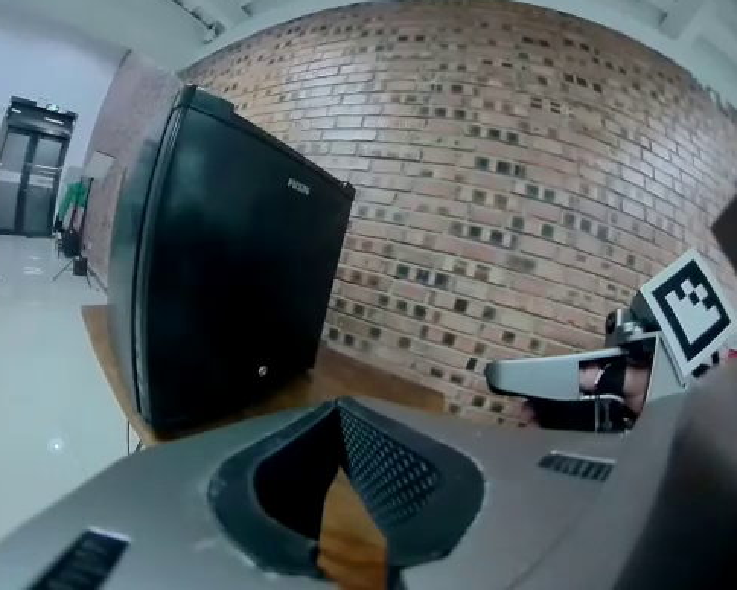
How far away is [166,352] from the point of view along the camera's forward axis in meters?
0.228

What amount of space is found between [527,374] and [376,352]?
729 millimetres

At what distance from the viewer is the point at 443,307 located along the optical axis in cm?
77.7

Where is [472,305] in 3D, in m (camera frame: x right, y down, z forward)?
(0.347, 0.038, 0.751)

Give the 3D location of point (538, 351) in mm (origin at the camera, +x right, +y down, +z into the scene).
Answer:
(574, 194, 700)

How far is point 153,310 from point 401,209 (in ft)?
2.506

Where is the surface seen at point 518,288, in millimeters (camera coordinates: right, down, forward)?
(492, -14, 706)

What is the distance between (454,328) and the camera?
0.773m

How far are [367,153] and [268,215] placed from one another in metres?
0.657

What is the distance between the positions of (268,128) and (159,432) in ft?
4.101

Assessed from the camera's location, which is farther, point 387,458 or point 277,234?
point 277,234

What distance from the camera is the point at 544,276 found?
2.227 feet

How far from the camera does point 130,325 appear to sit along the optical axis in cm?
20.7

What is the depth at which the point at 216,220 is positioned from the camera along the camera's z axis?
0.801 ft

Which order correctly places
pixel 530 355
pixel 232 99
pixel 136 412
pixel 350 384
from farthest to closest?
pixel 232 99, pixel 530 355, pixel 350 384, pixel 136 412

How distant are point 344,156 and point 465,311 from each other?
2.407 feet

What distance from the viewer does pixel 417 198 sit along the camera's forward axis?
766 millimetres

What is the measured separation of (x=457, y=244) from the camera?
0.747m

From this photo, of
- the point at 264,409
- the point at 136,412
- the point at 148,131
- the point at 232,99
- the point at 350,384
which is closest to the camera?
the point at 148,131

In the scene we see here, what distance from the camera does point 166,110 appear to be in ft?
0.555

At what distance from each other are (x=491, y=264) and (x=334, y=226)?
53.7cm

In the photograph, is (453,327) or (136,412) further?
(453,327)
